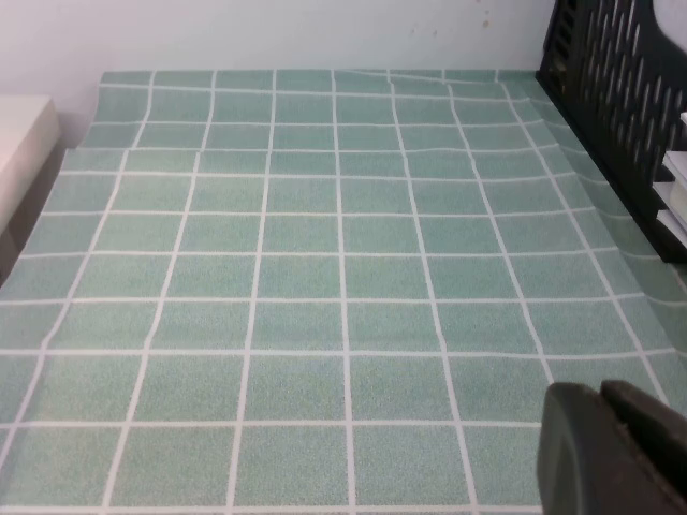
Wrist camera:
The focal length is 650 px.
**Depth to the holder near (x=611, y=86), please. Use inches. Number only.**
18.1

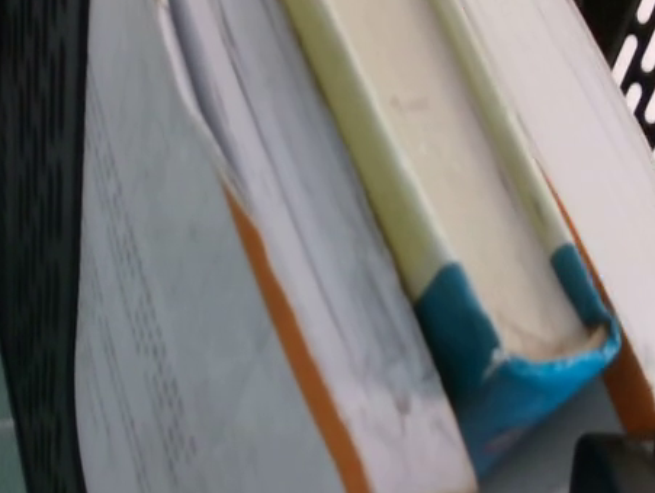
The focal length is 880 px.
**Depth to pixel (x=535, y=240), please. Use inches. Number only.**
4.8

